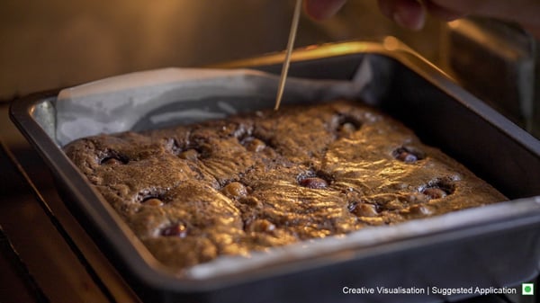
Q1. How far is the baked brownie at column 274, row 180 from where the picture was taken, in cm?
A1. approximately 63.2 centimeters

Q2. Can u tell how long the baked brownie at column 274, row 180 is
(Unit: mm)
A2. approximately 222 millimeters

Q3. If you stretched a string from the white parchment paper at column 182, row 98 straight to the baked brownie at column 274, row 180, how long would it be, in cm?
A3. approximately 9.4 centimeters

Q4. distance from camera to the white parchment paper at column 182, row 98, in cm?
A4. approximately 69.2 centimeters

